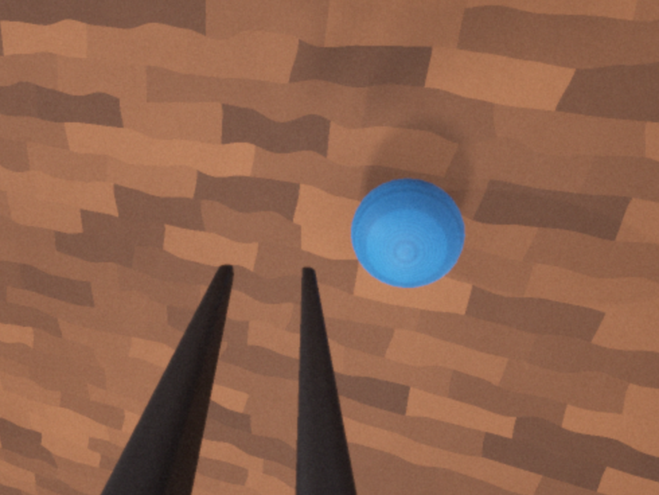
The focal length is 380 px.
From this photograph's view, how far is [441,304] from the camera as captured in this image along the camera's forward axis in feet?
0.606

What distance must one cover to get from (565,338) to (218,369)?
178 millimetres

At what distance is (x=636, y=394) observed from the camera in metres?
0.183

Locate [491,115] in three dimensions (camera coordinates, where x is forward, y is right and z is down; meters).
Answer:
(0.153, 0.063, -0.052)

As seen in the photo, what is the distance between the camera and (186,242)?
0.653 feet

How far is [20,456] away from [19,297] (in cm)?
15.4

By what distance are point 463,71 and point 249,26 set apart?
3.54 inches

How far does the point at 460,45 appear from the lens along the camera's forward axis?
0.147 m

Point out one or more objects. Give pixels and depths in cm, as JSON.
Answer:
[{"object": "ball", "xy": [408, 233], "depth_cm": 13.2}]

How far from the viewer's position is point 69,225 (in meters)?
0.210

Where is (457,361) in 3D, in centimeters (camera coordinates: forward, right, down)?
(19.3, 6.1, 5.4)

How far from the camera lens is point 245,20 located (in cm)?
15.6

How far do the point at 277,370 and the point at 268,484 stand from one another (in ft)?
0.292

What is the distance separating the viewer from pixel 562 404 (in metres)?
0.191

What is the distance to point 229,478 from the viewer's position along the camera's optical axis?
25.4 cm

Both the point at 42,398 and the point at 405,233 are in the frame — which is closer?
the point at 405,233
